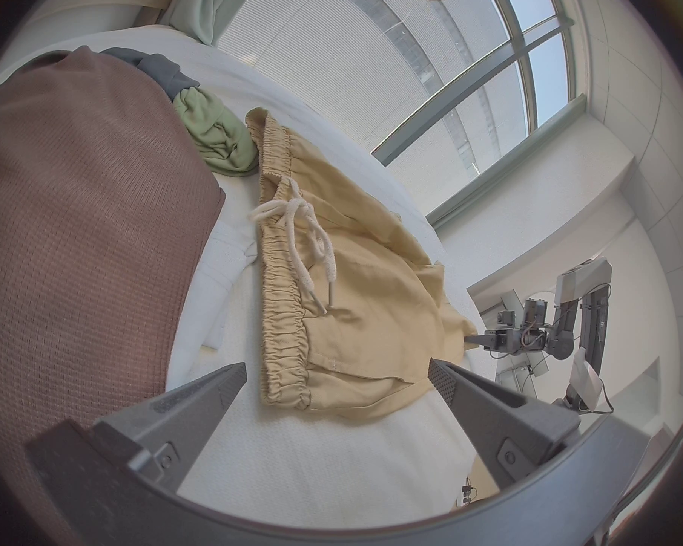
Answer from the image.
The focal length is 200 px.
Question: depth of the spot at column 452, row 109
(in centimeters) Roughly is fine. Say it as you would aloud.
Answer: One hundred three centimetres.

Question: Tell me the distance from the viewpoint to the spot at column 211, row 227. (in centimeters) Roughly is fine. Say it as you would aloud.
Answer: Eleven centimetres.

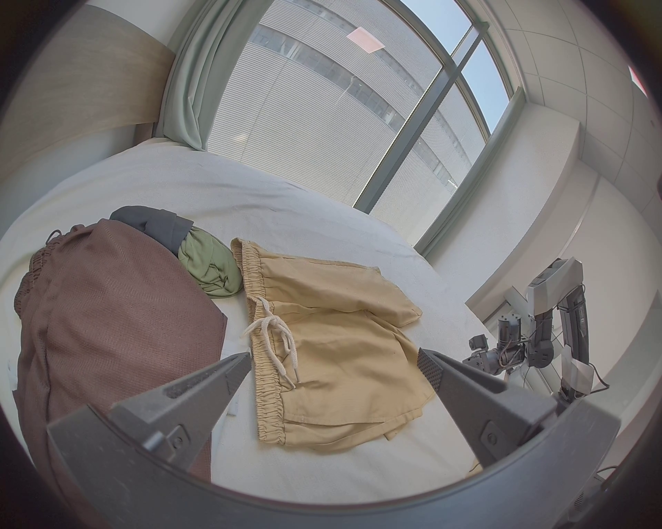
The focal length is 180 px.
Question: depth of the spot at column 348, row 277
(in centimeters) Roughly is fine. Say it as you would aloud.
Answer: Forty-five centimetres.

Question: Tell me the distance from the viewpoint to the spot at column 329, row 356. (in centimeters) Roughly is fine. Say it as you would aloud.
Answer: Twenty-six centimetres.

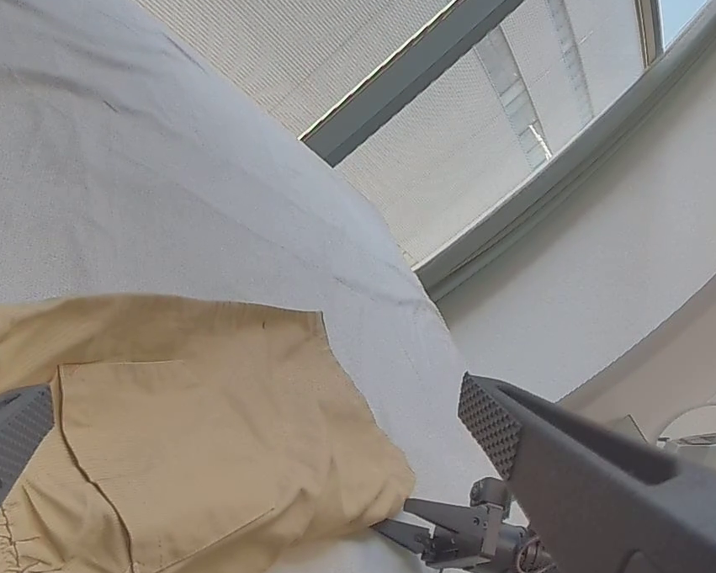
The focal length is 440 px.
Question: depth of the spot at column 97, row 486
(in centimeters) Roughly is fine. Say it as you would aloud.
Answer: Eighteen centimetres.

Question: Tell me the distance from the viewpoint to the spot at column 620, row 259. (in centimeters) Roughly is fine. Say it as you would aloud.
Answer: One hundred ninety-one centimetres.

